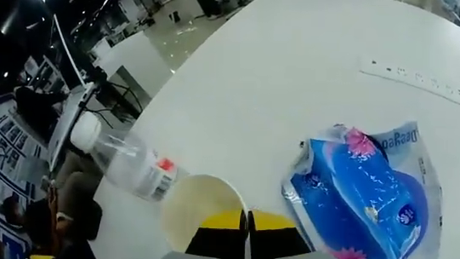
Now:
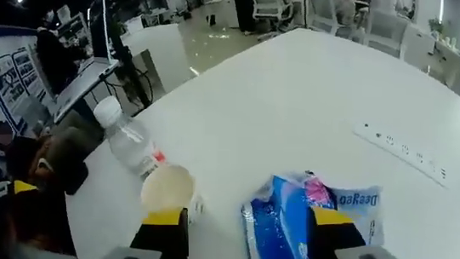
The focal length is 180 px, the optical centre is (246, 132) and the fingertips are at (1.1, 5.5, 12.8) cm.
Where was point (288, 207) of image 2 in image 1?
[338, 170]
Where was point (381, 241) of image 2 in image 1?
[434, 177]
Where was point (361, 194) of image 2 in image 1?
[401, 133]
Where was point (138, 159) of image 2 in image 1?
[141, 176]
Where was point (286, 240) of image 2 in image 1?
[350, 209]
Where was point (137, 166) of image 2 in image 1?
[142, 184]
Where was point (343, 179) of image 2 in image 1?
[374, 123]
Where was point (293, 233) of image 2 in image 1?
[354, 198]
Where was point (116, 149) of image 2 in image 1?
[112, 173]
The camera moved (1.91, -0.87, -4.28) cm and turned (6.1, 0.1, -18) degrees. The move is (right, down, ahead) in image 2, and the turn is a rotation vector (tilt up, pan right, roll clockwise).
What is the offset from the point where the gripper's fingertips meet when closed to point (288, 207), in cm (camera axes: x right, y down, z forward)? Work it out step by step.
Same point in image 1: (338, 170)
Lens distortion: too large to triangulate
Estimated depth ≈ 17.8 cm
Right of the camera ≈ 4.5 cm
Down from the camera ≈ 8.0 cm
Offset = (right, down, depth) - fingertips = (4.5, 8.0, 17.8) - (1.1, 5.5, 12.8) = (3.4, 2.5, 5.0) cm
Between the fingers? no
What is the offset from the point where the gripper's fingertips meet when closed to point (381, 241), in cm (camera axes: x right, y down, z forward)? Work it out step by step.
Same point in image 1: (434, 177)
Lens distortion: too large to triangulate
Estimated depth ≈ 15.2 cm
Right of the camera ≈ 17.6 cm
Down from the camera ≈ 14.2 cm
Offset = (right, down, depth) - fingertips = (17.6, 14.2, 15.2) - (1.1, 5.5, 12.8) = (16.5, 8.7, 2.4) cm
Between the fingers? no
